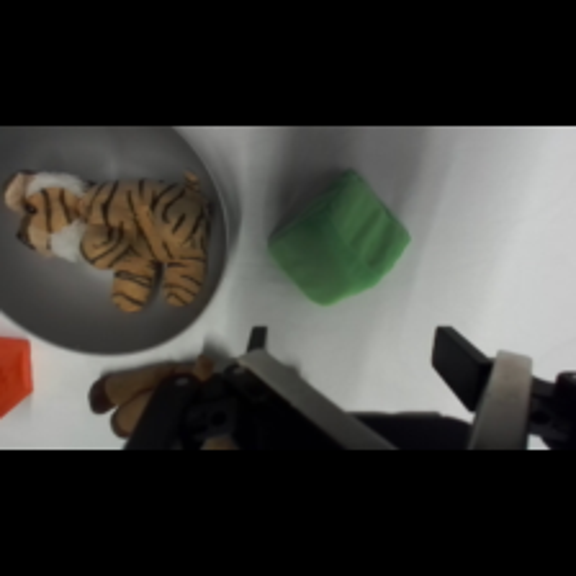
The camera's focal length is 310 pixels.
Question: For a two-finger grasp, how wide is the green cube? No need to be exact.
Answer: about 9cm

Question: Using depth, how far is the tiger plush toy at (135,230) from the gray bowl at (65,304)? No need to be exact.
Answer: about 9cm

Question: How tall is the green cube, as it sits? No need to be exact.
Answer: about 5cm

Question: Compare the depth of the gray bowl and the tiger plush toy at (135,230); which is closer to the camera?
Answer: the tiger plush toy

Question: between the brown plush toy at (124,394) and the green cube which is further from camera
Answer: the brown plush toy

